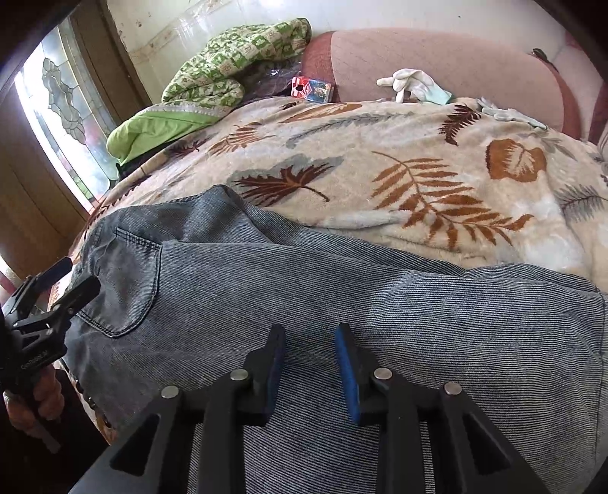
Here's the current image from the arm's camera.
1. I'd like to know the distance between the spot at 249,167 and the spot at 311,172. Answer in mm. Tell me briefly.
103mm
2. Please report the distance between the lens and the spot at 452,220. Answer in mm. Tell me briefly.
About 162mm.
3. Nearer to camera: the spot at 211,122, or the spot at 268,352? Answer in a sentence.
The spot at 268,352 is nearer.
